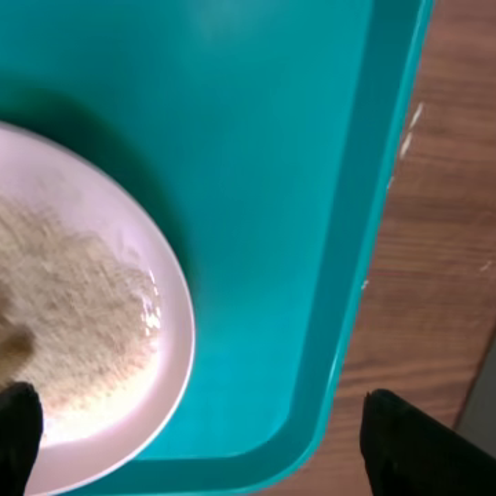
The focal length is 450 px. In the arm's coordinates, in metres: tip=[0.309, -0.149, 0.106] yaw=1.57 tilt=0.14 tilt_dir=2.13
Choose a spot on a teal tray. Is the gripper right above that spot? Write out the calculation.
Teal tray: at (226, 101)
Going straight down, the gripper lands at: (173, 251)
Error right in the picture ≈ 0.023 m
Error up in the picture ≈ 0.055 m
Picture right, in the arm's axes = (cos(yaw), sin(yaw)) = (cos(1.57), sin(1.57)) = (0.001, 1.000)
Picture up, in the arm's axes = (-sin(yaw), cos(yaw)) = (-1.000, 0.001)
Move = error right × picture right + error up × picture up = 0.023 × (0.001, 1.000) + 0.055 × (-1.000, 0.001) = (-0.055, 0.023) m
Goal = tip + move = (0.309, -0.149) + (-0.055, 0.023) = (0.254, -0.126) m
Distance to move = √((-0.055)² + 0.023²) = 0.060 m
Lined up (within 0.02 m)? 0.060 ≥ 0.02, so no
